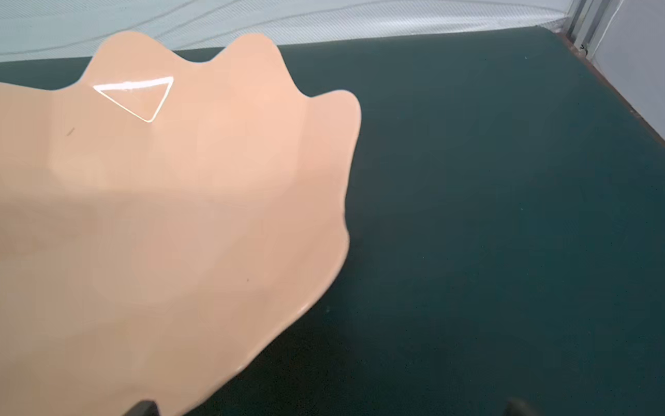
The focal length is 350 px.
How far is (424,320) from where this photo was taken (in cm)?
18.3

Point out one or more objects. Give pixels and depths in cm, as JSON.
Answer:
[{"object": "pink dish", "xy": [86, 270], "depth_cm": 19.5}]

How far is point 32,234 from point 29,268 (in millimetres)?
22

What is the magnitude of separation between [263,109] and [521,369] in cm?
20.3

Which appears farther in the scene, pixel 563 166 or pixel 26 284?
pixel 563 166

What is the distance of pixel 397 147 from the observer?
0.27 meters

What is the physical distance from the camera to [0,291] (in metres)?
0.18

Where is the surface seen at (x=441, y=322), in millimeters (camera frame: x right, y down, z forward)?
(57, 56, 183)

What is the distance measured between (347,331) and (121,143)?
19.7cm

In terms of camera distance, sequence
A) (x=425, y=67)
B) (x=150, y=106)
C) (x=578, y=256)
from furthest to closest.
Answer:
1. (x=425, y=67)
2. (x=150, y=106)
3. (x=578, y=256)

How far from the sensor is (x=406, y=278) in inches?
7.79

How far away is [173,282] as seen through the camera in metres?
0.19

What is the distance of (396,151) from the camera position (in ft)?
0.87

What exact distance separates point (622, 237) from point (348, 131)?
17.9 centimetres

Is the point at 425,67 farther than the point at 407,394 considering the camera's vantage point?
Yes

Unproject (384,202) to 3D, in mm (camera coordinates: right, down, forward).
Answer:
(34, -3, 233)

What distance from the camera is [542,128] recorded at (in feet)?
0.93

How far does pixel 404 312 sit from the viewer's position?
0.19 metres
